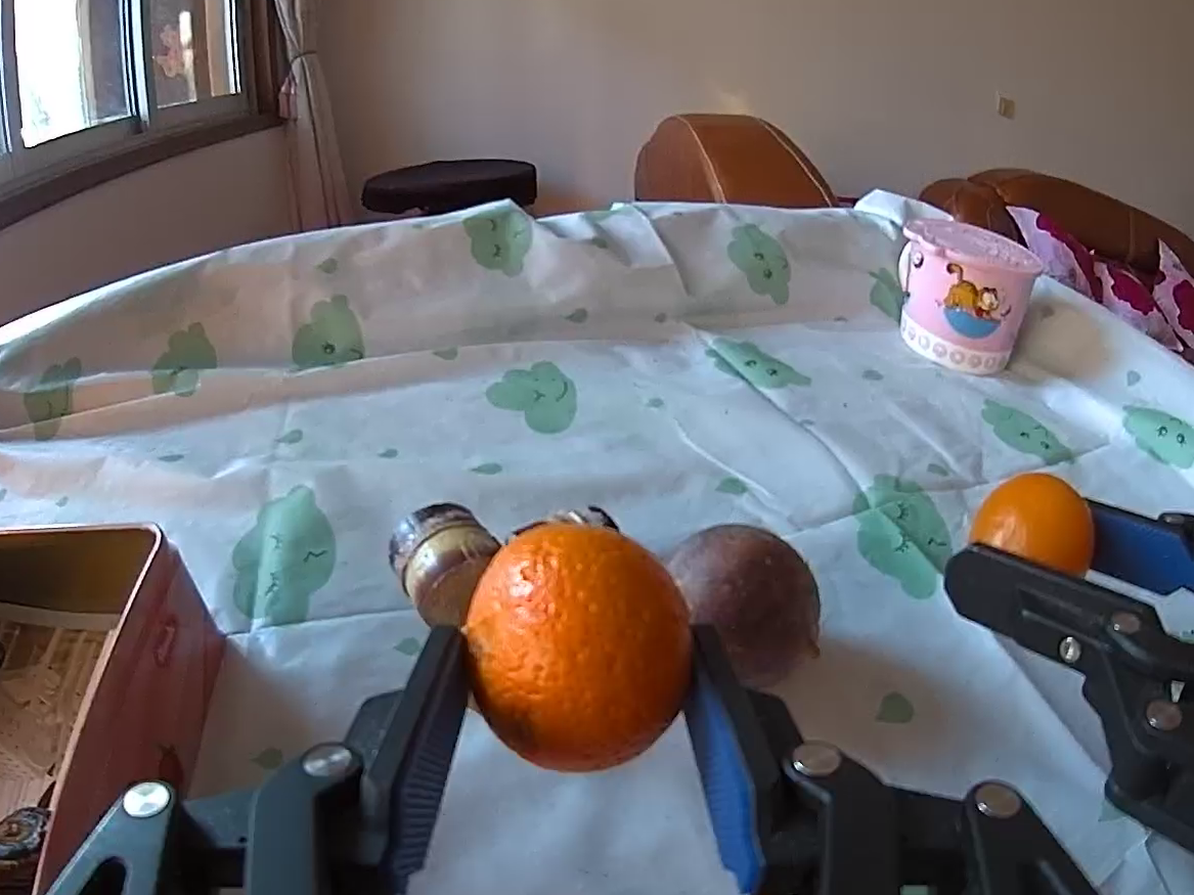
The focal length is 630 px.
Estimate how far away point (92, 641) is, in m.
0.17
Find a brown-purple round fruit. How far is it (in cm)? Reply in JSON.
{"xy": [741, 580], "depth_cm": 15.1}
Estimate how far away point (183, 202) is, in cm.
138.5
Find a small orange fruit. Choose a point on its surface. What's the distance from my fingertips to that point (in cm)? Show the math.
Where the fingertips would meet: at (571, 647), depth ≈ 13.1 cm
Small orange fruit: at (576, 622), depth ≈ 9.8 cm
Ahead = object depth - fingertip depth = 9.8 - 13.1 = -3.3 cm
Right of the fingertips ≈ 0.1 cm
Down from the fingertips ≈ -1.3 cm
Distance = sqrt(ahead^2 + right^2 + down^2) = sqrt((-3.3)^2 + 0.1^2 + (-1.3)^2) = 3.5 cm
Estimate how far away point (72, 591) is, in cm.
17.2
